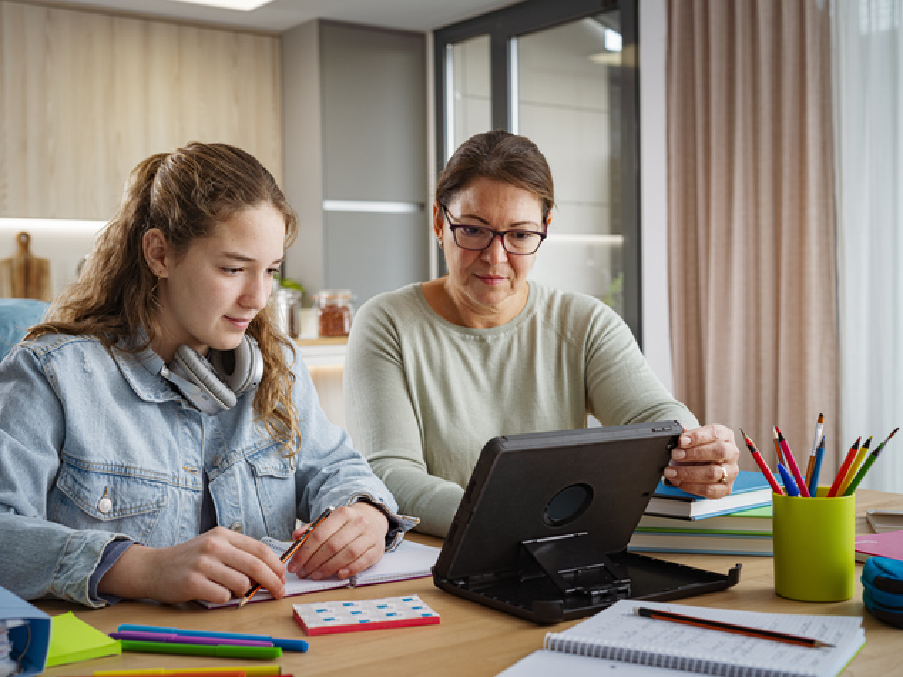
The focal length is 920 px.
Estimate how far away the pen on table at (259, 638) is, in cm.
84.5
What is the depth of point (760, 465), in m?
1.036
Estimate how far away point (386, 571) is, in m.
1.088
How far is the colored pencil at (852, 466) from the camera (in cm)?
97.5
